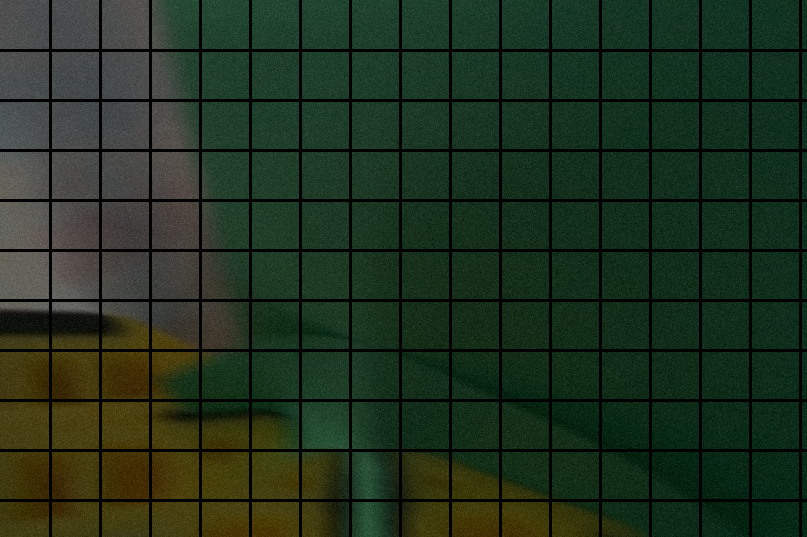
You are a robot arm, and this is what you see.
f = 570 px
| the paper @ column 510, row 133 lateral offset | 1.4 centimetres right. |
